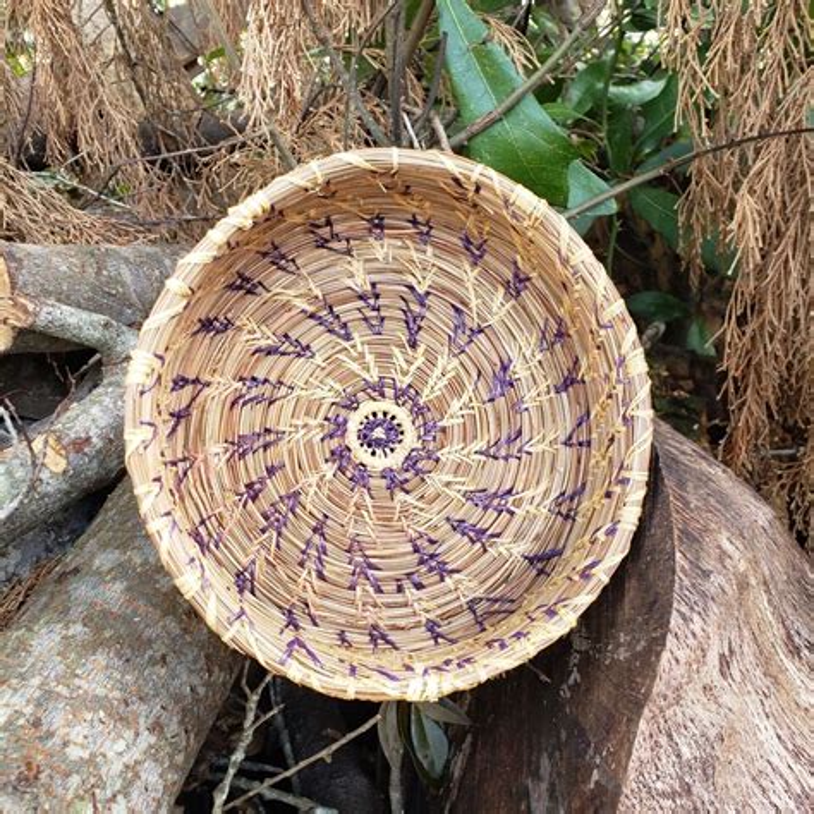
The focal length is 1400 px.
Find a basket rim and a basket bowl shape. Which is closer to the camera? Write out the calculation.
Basket rim: pixel (177, 308), depth ~ 58.5 cm
Basket bowl shape: pixel (388, 423), depth ~ 71.3 cm
Comparison: 58.5 < 71.3
Answer: basket rim
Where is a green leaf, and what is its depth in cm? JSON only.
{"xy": [668, 222], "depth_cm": 80.1}
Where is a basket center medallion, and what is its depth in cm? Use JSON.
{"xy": [382, 433], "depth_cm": 71.0}
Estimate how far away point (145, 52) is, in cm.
84.1
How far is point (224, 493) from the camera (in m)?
0.664
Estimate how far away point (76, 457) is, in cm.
67.9
